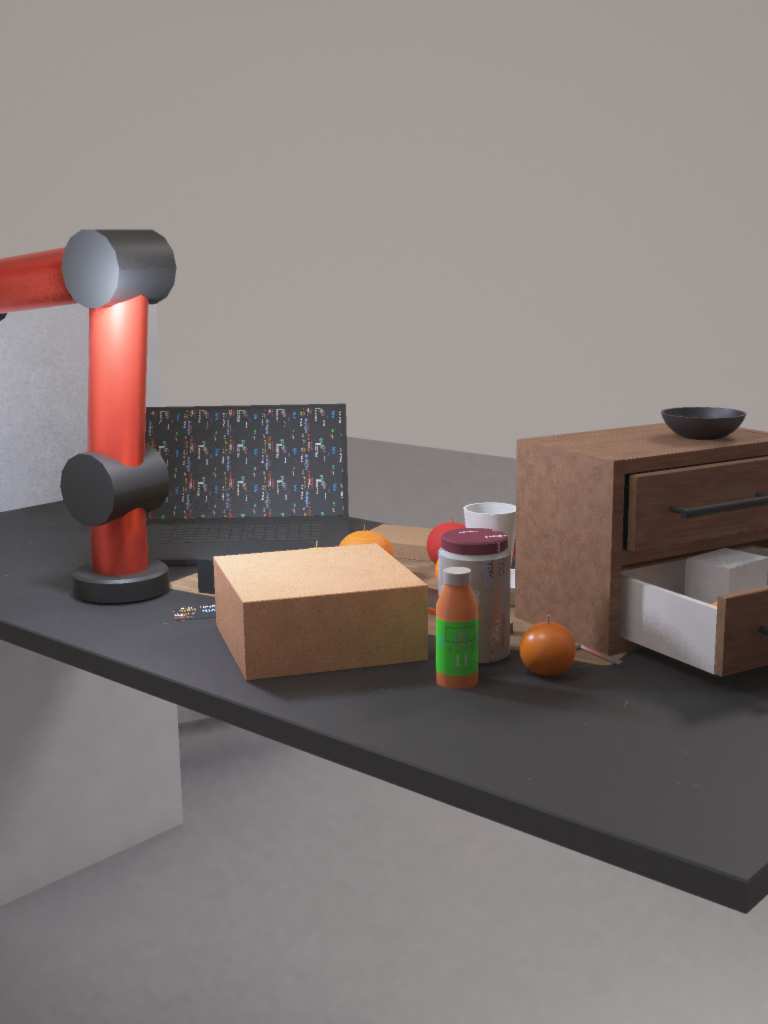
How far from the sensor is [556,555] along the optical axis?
1.510 meters

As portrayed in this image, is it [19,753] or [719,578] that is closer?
[719,578]

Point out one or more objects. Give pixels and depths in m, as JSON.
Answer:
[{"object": "laptop", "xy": [248, 477], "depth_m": 2.130}, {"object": "bottle", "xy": [457, 631], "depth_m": 1.338}]

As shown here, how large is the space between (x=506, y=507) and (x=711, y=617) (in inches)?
20.14

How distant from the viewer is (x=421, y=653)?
143.6 cm

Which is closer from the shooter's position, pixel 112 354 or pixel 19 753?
pixel 112 354

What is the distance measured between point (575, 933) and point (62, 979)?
0.927m

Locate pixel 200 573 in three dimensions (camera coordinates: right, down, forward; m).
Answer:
(-0.258, 0.086, 1.723)

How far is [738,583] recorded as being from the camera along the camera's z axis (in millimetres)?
1448

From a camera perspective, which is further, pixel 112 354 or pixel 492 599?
pixel 112 354

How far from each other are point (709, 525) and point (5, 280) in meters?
1.011

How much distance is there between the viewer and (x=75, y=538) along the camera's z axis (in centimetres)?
206.2

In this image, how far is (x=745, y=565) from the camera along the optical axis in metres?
1.451

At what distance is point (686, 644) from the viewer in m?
1.368

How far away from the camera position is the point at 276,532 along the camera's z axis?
79.99 inches

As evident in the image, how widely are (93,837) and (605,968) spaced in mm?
1069

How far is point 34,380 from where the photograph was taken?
2.288m

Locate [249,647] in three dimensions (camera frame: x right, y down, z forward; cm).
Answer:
(-15.1, 15.2, 137.4)
